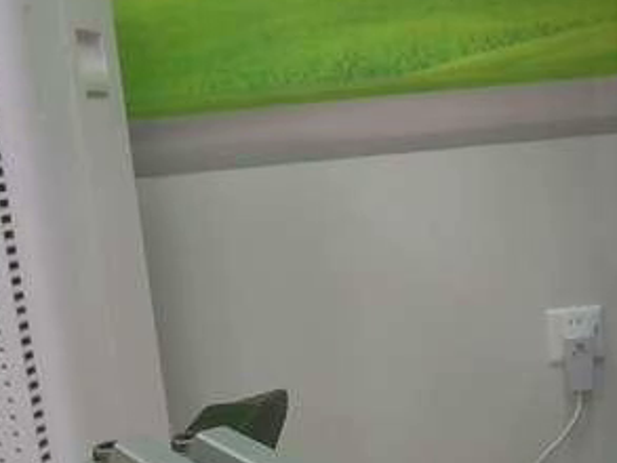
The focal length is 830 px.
1. Need depth of the point at <60, 28> from the camera.
85.3 cm.
2. Need depth of the point at <272, 36> from the camera.
119.5 cm.
3. Need depth of the point at <548, 280> from the camera.
120.7 cm.
